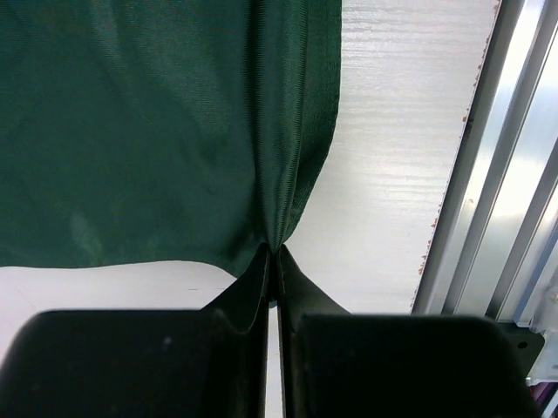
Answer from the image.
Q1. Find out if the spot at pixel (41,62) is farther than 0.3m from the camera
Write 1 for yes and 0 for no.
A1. 0

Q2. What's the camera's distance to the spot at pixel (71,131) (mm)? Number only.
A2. 167

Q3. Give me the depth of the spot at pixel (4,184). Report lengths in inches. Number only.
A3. 7.0

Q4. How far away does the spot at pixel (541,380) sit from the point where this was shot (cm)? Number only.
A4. 25.3

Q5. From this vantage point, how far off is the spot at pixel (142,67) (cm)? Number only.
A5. 15.3

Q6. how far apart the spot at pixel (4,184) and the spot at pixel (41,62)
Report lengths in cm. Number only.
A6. 6.9

